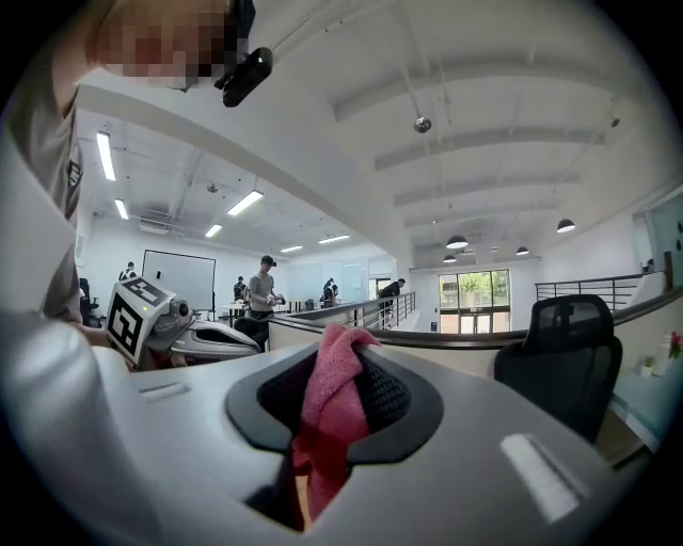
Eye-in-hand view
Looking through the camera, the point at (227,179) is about 2.85 m away.
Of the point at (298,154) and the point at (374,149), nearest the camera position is the point at (298,154).
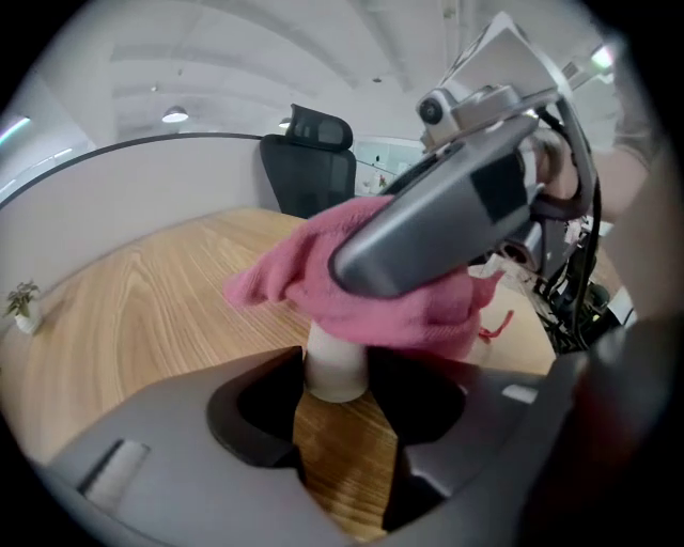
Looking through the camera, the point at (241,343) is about 0.12 m away.
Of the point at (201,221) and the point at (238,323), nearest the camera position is the point at (238,323).
